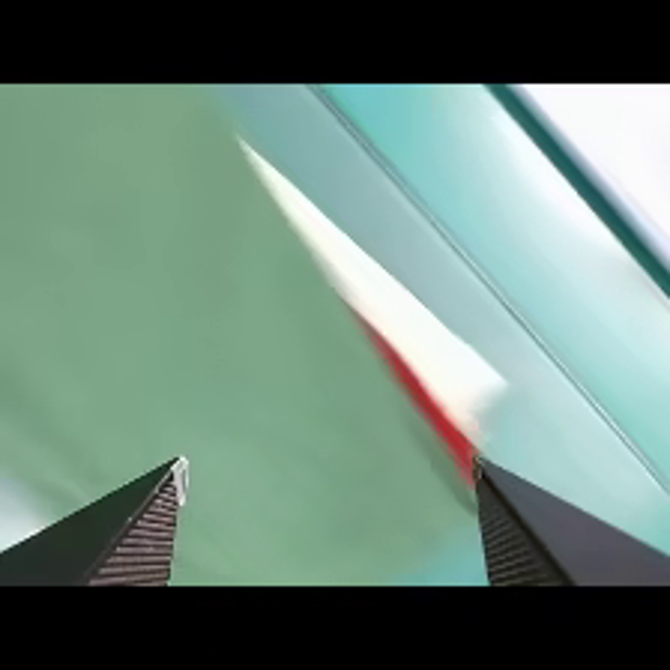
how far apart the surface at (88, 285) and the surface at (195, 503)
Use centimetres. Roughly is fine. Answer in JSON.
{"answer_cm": 15}
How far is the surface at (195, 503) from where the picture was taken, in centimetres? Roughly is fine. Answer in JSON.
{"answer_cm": 43}
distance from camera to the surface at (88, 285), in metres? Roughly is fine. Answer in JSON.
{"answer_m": 0.42}
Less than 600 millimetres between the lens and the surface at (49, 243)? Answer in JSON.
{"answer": true}
